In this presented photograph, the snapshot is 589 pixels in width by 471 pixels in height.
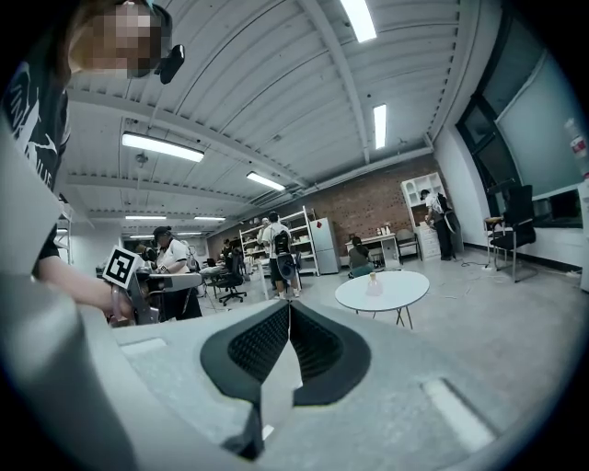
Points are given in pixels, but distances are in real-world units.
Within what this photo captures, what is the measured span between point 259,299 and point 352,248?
6.987 feet

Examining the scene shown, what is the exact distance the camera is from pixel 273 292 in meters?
2.914

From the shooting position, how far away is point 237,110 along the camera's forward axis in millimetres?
1488

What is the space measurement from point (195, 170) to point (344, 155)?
3.455 m

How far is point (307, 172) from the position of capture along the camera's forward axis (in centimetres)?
372.0

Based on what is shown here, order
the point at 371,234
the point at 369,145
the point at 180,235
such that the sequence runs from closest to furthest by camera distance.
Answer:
the point at 369,145 < the point at 371,234 < the point at 180,235

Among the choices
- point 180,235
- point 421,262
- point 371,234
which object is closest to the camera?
point 421,262

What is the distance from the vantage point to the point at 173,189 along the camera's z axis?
2.673 metres

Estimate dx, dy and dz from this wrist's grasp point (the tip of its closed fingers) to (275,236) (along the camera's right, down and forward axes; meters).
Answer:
(-0.271, 0.018, 2.174)

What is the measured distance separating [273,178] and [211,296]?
362.0cm

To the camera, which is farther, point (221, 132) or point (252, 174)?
point (252, 174)

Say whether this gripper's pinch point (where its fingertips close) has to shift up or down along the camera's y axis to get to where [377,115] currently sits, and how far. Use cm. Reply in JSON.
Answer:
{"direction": "up", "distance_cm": 176.6}

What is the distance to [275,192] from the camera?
4307mm

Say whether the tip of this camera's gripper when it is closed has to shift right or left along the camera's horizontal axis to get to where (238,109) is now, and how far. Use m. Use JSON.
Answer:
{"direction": "left", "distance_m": 0.726}

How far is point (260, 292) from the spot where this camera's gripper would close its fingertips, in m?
3.445

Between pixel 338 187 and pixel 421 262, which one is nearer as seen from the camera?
pixel 421 262

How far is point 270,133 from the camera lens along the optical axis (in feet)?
6.834

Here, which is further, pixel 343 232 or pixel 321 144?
pixel 343 232

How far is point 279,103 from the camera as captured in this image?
59.78 inches

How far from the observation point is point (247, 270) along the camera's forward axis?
5.206m

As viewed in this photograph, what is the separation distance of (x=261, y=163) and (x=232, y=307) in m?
2.923

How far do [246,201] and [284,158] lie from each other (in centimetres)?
224.7

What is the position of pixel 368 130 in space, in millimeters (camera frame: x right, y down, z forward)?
(1529, -2062, 2234)

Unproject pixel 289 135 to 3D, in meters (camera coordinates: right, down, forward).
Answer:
(-0.055, -1.744, 2.219)

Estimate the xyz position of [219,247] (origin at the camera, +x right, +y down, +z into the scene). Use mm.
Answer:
(-2813, 593, 5015)

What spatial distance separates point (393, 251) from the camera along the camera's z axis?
305.1 centimetres

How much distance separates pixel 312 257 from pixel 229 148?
138.10 inches
